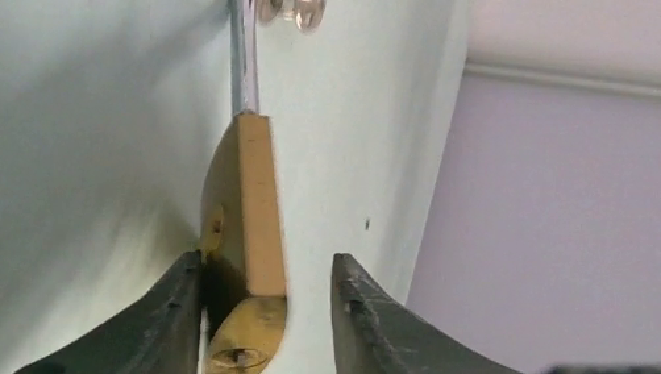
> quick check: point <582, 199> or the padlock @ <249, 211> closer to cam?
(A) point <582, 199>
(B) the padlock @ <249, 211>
(B) the padlock @ <249, 211>
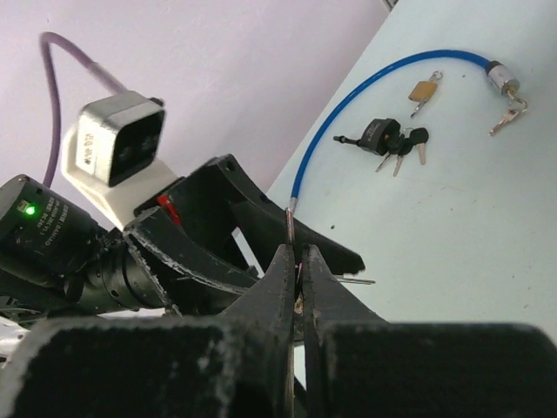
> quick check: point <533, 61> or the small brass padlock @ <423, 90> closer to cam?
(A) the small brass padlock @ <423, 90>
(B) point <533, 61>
(B) point <533, 61>
